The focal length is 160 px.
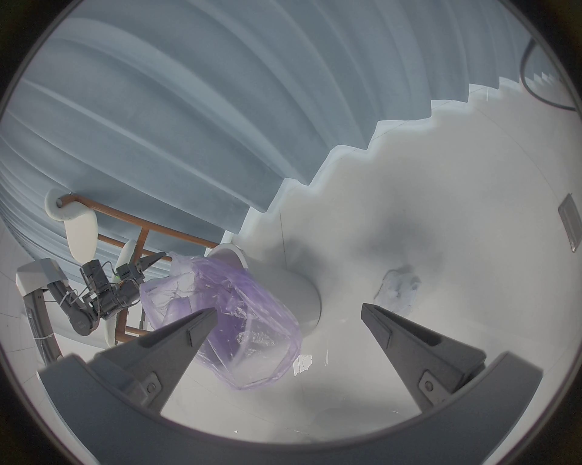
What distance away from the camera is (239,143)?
0.415m

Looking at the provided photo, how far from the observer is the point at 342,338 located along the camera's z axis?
295mm

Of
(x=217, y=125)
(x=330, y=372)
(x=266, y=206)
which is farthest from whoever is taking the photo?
(x=266, y=206)

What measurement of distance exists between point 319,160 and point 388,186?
22.1 centimetres

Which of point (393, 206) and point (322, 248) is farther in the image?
point (322, 248)

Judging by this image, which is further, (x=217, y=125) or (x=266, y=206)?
(x=266, y=206)

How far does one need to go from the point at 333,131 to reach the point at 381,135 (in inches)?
5.75

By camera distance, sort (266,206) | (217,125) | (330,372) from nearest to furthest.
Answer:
1. (330,372)
2. (217,125)
3. (266,206)

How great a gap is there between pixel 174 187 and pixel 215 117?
10.67 inches

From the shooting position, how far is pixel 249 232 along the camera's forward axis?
0.654 m

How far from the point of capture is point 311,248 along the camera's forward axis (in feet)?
1.425

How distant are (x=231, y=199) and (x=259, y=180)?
0.167 metres

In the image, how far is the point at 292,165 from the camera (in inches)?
16.45

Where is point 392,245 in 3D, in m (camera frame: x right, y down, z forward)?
(0.217, 0.026, 0.298)

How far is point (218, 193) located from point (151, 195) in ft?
0.783

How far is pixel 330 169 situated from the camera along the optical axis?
47.4cm

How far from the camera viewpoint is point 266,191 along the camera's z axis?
0.536 m

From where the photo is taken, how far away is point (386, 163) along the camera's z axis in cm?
35.5

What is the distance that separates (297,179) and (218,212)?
1.077ft

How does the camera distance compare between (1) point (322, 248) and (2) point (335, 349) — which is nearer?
(2) point (335, 349)

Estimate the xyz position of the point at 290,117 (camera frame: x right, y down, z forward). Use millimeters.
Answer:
(1, -291, 341)

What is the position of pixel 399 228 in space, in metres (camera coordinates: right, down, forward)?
(0.235, -0.011, 0.297)

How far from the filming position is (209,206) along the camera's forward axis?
54.4 centimetres
